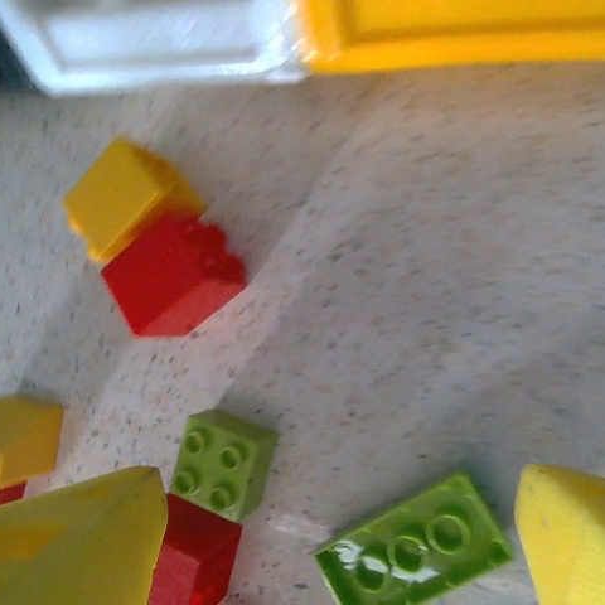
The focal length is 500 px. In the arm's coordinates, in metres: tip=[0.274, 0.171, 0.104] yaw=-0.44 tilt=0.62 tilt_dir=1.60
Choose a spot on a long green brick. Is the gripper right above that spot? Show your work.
Long green brick: at (412, 555)
Where the gripper would land: (416, 421)
Error right in the picture ≈ -0.002 m
Error up in the picture ≈ -0.045 m
Picture right, in the arm's axes = (cos(yaw), sin(yaw)) = (cos(-0.44), sin(-0.44)) = (0.905, -0.426)
Picture up, in the arm's axes = (-sin(yaw), cos(yaw)) = (0.426, 0.905)
Move = error right · picture right + error up · picture up = -0.002 · (0.905, -0.426) + (-0.045) · (0.426, 0.905) = (-0.021, -0.040) m
Target = tip + move = (0.274, 0.171) + (-0.021, -0.040) = (0.253, 0.131) m
Distance to move = √((-0.021)² + (-0.040)²) = 0.045 m
Lined up (within 0.02 m)? 0.045 ≥ 0.02, so no
